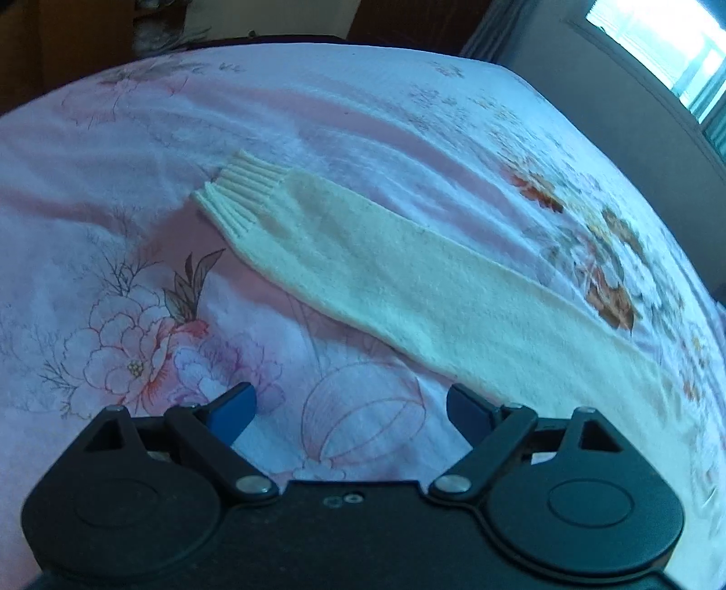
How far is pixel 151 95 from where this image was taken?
0.721ft

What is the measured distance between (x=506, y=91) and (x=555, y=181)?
0.382 m

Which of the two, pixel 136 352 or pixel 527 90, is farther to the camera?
pixel 527 90

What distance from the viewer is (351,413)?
0.160 m

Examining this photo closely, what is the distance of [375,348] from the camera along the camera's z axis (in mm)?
183

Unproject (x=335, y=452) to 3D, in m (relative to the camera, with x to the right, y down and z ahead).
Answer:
(-0.009, 0.068, 0.148)

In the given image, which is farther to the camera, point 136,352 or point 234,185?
point 234,185

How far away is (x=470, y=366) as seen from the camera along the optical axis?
0.196 meters

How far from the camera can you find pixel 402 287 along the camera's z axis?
21.0cm

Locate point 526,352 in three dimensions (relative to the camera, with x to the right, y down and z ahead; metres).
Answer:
(0.122, 0.032, 0.218)

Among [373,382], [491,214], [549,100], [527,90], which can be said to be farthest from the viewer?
[549,100]

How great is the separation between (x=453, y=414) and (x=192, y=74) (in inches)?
14.43

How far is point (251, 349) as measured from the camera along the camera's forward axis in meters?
0.161

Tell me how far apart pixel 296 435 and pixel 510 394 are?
13.6cm

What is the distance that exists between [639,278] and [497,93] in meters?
0.461

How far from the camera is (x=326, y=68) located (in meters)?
0.338

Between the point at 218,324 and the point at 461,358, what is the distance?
0.140m

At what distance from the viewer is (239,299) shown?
17.1 cm

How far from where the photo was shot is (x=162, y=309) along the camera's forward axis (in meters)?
0.154

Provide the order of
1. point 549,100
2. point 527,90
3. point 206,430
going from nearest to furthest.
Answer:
point 206,430
point 527,90
point 549,100

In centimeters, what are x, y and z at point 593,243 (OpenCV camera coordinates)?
(30.3, -8.0, 34.4)

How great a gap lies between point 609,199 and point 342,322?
25.43 inches

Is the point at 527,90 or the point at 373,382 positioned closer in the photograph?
the point at 373,382
